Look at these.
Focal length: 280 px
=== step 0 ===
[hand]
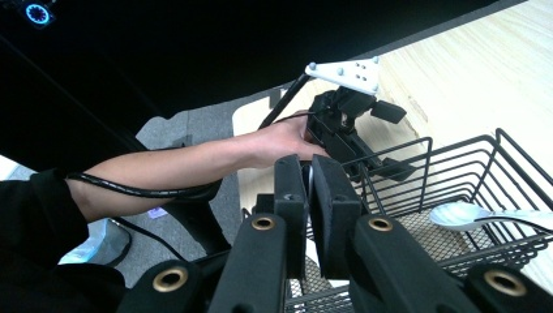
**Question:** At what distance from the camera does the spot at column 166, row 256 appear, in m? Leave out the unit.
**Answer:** 1.20

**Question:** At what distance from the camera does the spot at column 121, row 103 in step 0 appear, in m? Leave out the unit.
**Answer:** 1.25

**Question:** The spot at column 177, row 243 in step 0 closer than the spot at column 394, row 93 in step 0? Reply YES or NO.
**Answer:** NO

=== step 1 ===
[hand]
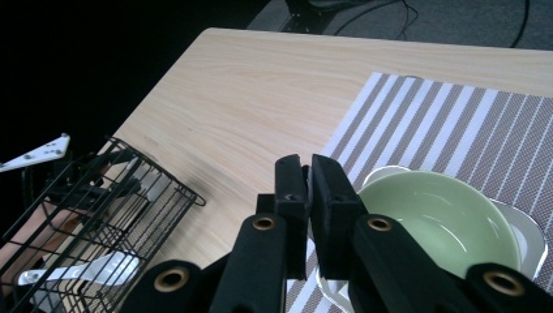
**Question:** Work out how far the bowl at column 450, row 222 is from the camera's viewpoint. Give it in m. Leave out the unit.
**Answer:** 0.24

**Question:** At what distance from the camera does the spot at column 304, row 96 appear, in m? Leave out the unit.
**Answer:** 0.44

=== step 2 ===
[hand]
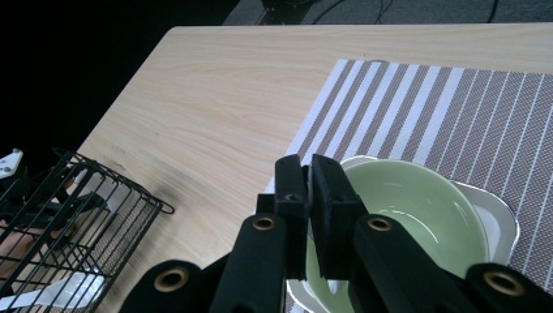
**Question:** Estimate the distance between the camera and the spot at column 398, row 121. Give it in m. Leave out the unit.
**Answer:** 0.30

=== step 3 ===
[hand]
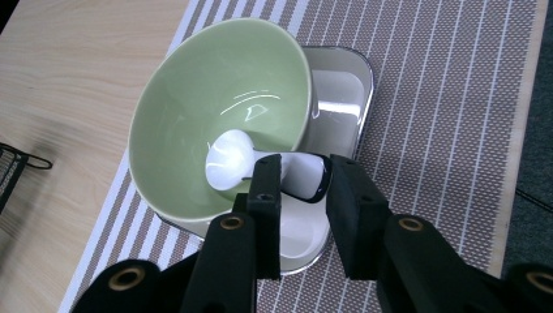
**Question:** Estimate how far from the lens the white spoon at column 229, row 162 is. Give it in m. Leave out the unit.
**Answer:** 0.18

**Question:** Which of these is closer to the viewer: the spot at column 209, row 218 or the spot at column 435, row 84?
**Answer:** spot at column 209, row 218

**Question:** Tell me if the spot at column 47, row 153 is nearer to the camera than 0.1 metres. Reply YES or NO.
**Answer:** NO

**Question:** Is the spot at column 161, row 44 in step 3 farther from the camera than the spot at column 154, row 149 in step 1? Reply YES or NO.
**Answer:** NO

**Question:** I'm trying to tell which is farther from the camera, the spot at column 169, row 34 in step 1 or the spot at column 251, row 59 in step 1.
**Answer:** spot at column 169, row 34 in step 1

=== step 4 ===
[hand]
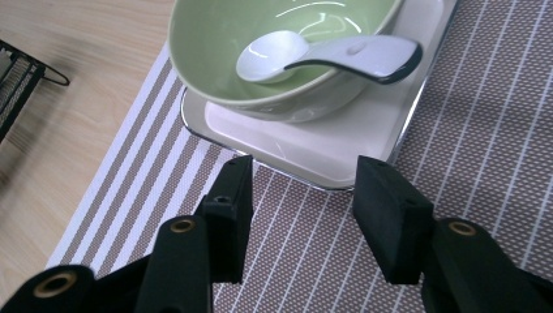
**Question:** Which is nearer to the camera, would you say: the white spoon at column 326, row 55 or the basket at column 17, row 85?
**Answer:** white spoon

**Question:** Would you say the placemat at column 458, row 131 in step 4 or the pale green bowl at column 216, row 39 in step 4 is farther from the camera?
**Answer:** pale green bowl

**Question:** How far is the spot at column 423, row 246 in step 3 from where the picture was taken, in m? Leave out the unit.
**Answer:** 0.06

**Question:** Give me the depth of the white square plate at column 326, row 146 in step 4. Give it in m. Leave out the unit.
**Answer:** 0.17

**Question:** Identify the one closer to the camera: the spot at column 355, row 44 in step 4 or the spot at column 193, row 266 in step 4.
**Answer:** spot at column 193, row 266 in step 4

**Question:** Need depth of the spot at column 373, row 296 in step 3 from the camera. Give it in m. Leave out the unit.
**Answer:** 0.16

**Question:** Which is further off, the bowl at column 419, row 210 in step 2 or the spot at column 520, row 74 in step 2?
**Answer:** spot at column 520, row 74 in step 2

